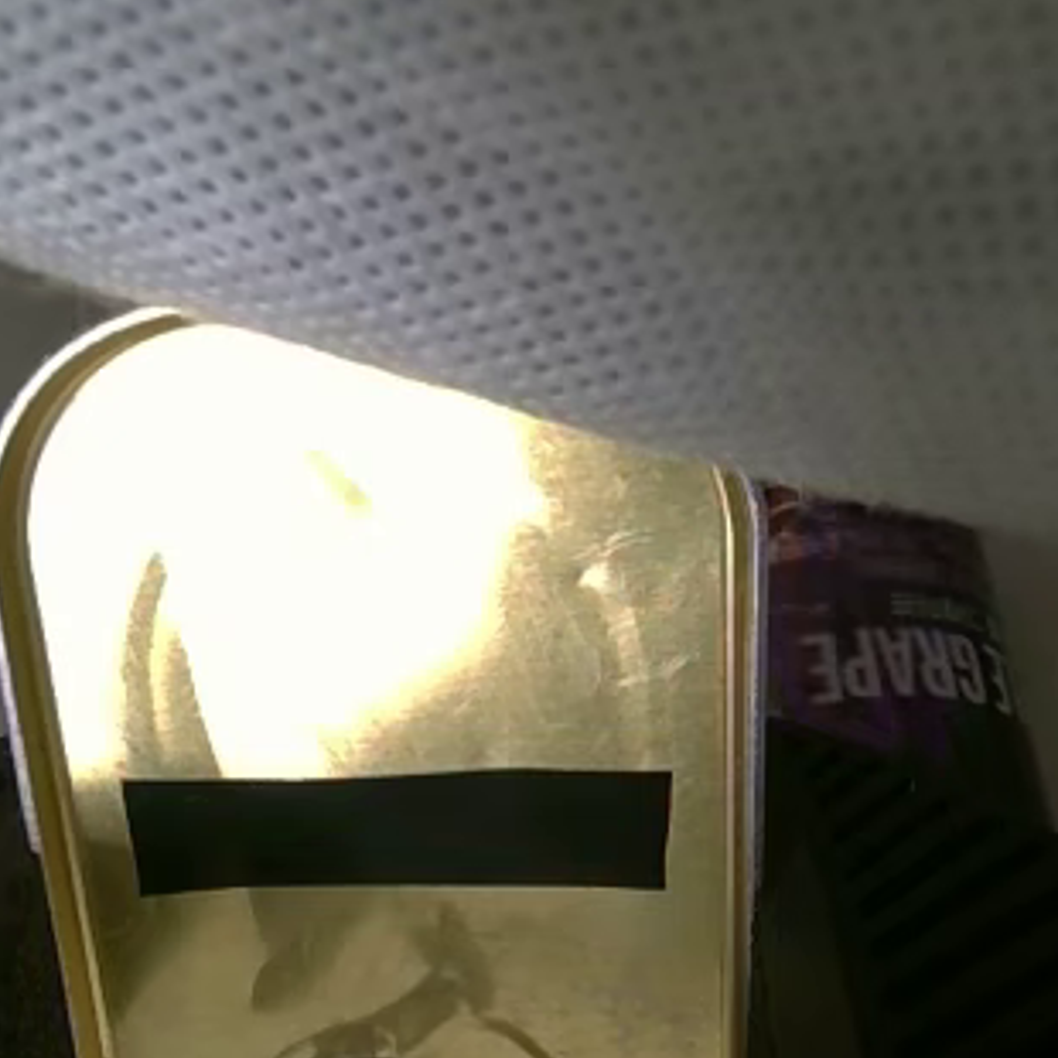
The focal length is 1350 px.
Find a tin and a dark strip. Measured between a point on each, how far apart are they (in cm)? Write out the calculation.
Tin: at (383, 660), depth ≈ 9.5 cm
Dark strip: at (588, 831), depth ≈ 9.8 cm
Offset in the image plane ≈ 1.9 cm
Depth offset = 9.8 - 9.5 = 0.3 cm
Total distance = √(offset in the image plane² + depth offset²) = √(1.9² + 0.3²) = 1.9 cm
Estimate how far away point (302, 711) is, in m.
0.10
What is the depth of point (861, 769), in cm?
10.3
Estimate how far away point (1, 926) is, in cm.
9.2
